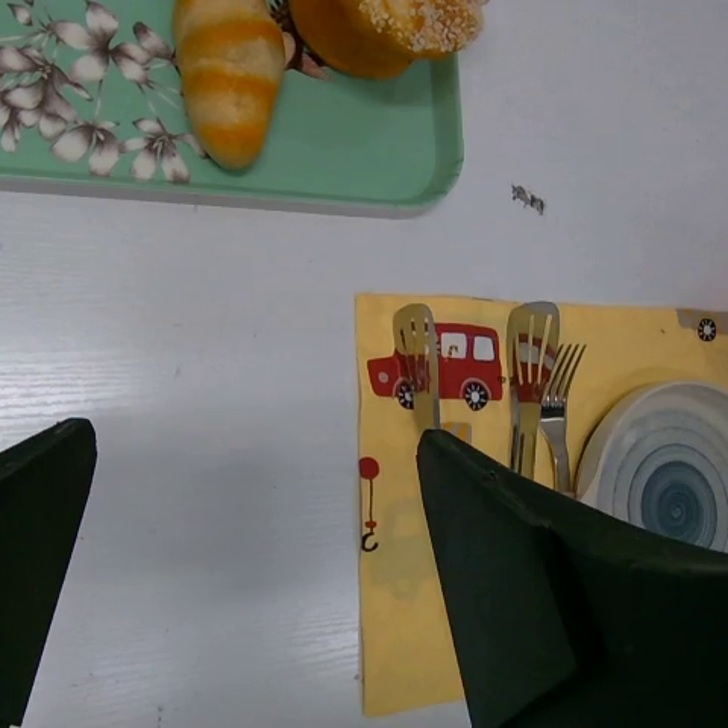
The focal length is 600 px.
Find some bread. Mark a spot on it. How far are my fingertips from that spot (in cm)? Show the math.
Where the fingertips would meet: at (253, 436), depth ≈ 14.9 cm
Bread: at (228, 38), depth ≈ 31.9 cm
Forward = object depth − fingertip depth = 31.9 − 14.9 = 17.0 cm
Right of the fingertips ≈ -2.0 cm
Down from the fingertips ≈ -19.5 cm
Total distance = √(forward² + right² + down²) = √(17.0² + (-2.0)² + (-19.5)²) = 25.9 cm
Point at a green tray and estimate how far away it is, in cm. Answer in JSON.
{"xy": [23, 112], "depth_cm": 31.8}
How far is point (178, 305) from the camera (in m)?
0.338
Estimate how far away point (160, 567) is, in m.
0.323
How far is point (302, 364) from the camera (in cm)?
35.7
